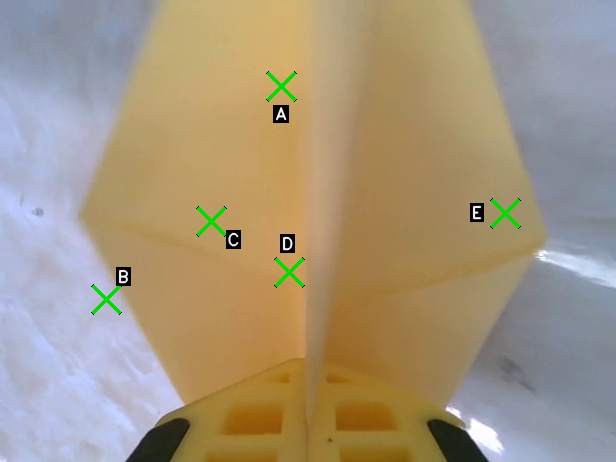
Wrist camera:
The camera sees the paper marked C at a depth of 12 centimeters.
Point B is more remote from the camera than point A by 3 centimeters.
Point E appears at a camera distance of 10 centimeters.
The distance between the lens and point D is 12 centimeters.
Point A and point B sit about 10 centimeters from each other.
